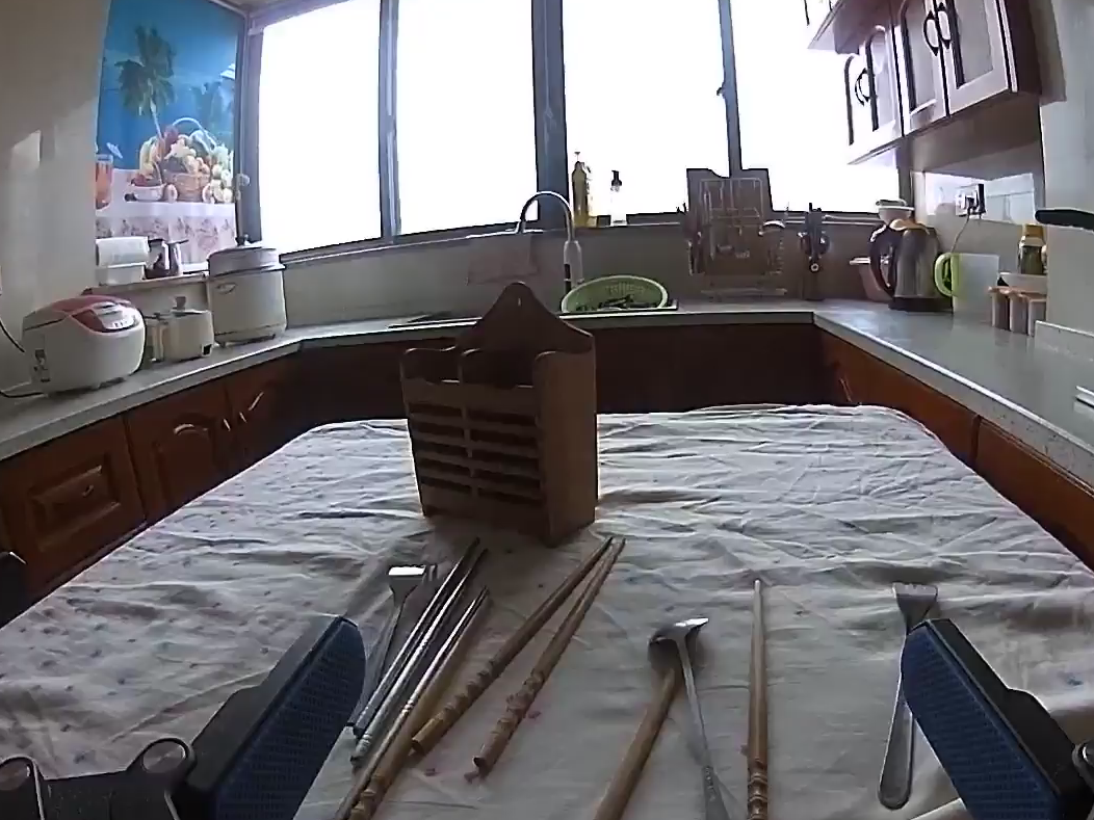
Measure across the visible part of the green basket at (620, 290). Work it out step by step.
Physical span ~ 30.1 cm
Edge pixels: (565, 296), (666, 290)
Span in the image = sqrt((666 - 565)**2 + (296 - 290)**2) = 101 px
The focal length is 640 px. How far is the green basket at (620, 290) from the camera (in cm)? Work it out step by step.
Distance = focal length * physical span / span in the image = 640 * 30.1 / 101 = 190.7 cm
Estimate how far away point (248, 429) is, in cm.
142.2
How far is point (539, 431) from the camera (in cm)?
43.5
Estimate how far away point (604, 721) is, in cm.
26.9
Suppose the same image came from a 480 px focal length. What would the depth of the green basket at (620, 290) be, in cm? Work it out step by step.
Distance = focal length * physical span / span in the image = 480 * 30.1 / 101 = 143.0 cm
